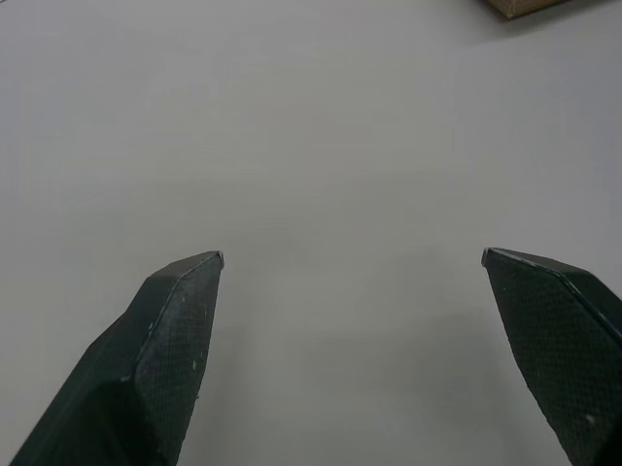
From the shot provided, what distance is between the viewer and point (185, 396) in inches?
2.83

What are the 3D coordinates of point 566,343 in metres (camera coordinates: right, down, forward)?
(0.046, 0.020, 0.068)

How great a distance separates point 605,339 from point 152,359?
7.1cm

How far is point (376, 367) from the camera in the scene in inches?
3.95

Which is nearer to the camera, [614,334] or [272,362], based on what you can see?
[614,334]

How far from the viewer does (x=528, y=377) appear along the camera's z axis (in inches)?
3.18

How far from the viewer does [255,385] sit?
98mm

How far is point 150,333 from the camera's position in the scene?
60 millimetres

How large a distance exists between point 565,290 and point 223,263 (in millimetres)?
76

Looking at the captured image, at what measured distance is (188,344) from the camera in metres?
0.074

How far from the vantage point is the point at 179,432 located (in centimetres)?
6.8

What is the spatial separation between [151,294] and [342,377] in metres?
0.056

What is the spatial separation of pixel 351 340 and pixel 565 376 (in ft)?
0.166

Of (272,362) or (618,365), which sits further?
(272,362)

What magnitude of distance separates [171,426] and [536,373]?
0.234ft

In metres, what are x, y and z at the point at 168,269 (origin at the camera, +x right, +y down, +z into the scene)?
(-0.029, 0.007, 0.079)

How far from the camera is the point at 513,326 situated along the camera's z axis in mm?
86

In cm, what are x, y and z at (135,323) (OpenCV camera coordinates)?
(-2.9, 1.5, 6.2)

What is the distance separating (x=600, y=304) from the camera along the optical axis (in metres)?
0.064

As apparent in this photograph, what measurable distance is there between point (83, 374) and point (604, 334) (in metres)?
0.081
